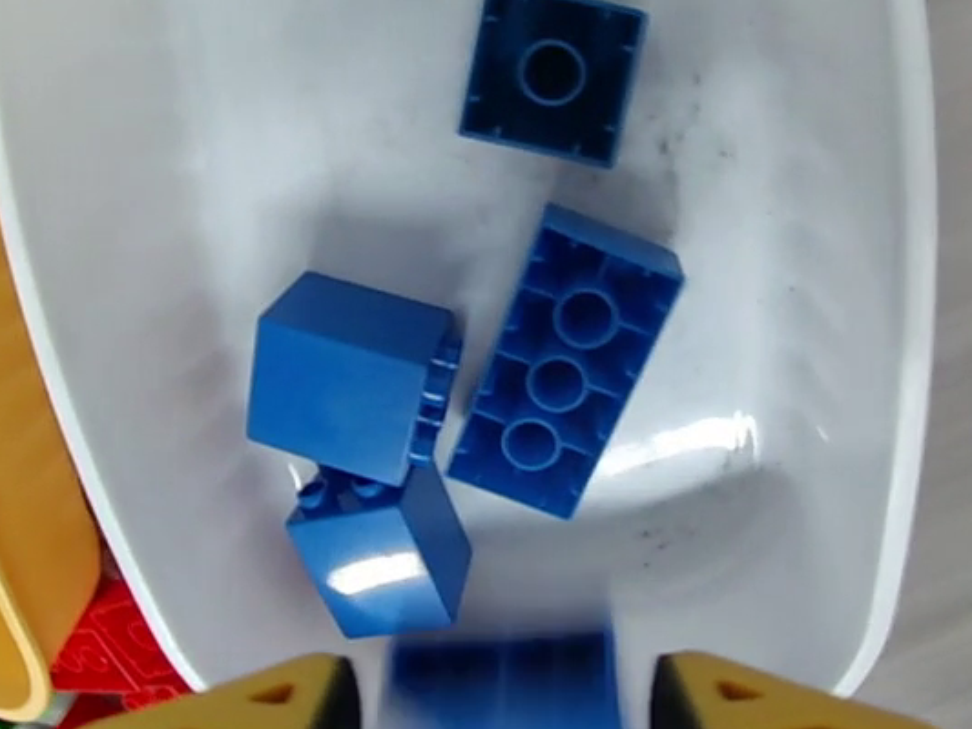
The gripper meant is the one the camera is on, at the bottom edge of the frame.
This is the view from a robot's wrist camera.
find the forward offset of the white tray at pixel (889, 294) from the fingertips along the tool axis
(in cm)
4.7 cm
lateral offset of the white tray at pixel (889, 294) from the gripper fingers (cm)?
5.9 cm to the right
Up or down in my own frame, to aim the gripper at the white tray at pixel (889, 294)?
up
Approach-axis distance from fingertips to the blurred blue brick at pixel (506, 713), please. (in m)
0.050 m
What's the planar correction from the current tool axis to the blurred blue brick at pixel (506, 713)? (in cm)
0.5 cm to the left; 8.3 cm down
